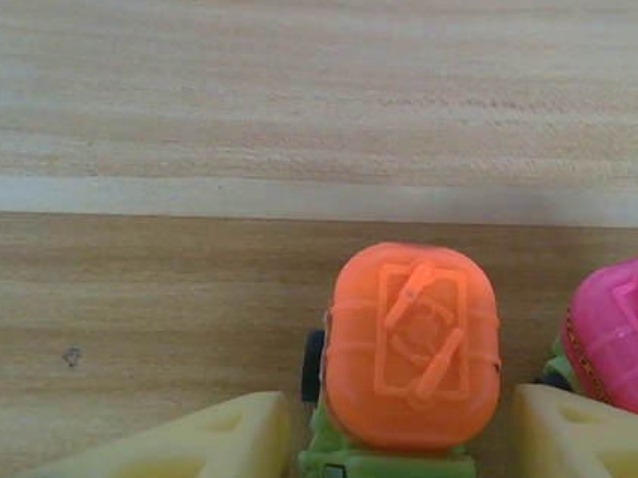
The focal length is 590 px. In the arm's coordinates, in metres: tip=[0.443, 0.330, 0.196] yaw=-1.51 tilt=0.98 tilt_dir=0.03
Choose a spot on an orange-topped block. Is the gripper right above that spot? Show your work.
Orange-topped block: at (411, 370)
Going straight down, the gripper lands at: (401, 416)
Error right in the image ≈ 0.001 m
Error up in the image ≈ 0.003 m
Image right, in the arm's axes = (cos(yaw), sin(yaw)) = (cos(-1.51), sin(-1.51)) = (0.061, -0.998)
Image up, in the arm's axes = (-sin(yaw), cos(yaw)) = (0.998, 0.061)
Move = error right * image right + error up * image up = 0.001 * (0.061, -0.998) + 0.003 * (0.998, 0.061) = (0.003, -0.001) m
Target = tip + move = (0.443, 0.330) + (0.003, -0.001) = (0.446, 0.329) m
Length of the move = sqrt(0.003^2 + (-0.001)^2) = 0.003 m
Lined up (within 0.02 m)? 0.003 < 0.02, so yes
